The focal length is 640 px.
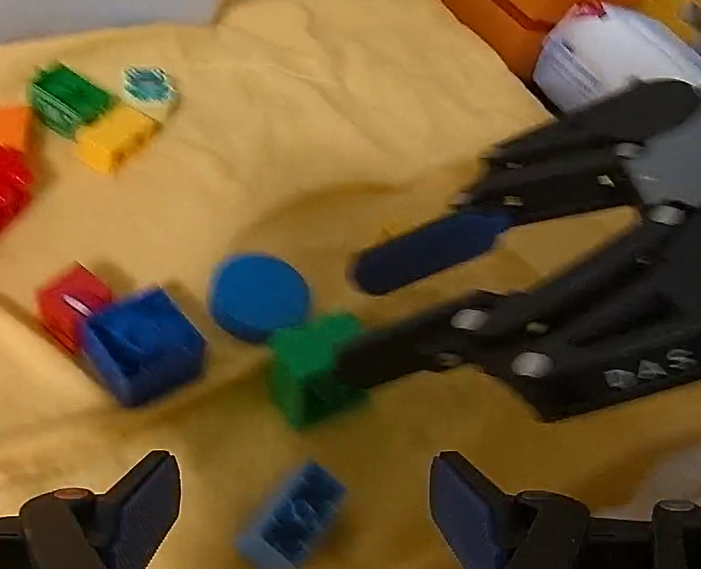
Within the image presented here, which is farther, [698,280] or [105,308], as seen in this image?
[105,308]

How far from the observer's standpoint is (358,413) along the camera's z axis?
221 millimetres

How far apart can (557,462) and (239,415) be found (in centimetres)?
12.6

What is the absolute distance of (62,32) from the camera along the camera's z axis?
0.965 feet

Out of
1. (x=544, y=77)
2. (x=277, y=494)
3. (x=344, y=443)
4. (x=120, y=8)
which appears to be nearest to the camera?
(x=277, y=494)

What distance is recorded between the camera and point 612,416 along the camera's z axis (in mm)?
261

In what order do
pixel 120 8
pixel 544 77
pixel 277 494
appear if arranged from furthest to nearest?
pixel 544 77 → pixel 120 8 → pixel 277 494

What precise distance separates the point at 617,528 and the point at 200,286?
0.182 metres

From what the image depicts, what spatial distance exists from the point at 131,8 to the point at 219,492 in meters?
0.262

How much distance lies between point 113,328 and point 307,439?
0.075m

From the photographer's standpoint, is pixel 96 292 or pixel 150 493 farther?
pixel 96 292

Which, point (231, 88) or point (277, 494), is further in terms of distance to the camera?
point (231, 88)

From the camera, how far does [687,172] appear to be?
0.159m

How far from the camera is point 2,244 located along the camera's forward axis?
0.722 ft

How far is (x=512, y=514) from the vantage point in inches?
3.93

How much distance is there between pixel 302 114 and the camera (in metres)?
0.327

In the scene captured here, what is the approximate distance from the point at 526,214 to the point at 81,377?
0.524 ft

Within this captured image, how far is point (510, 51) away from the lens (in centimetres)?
45.5

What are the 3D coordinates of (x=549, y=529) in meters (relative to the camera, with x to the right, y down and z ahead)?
(0.031, 0.037, 0.088)

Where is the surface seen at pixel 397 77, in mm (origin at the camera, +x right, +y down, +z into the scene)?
(30, -129, 382)

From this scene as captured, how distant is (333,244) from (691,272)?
0.165 m

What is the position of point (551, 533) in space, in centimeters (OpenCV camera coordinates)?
(3.0, 3.7, 8.6)

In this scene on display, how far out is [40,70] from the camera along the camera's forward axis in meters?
0.274
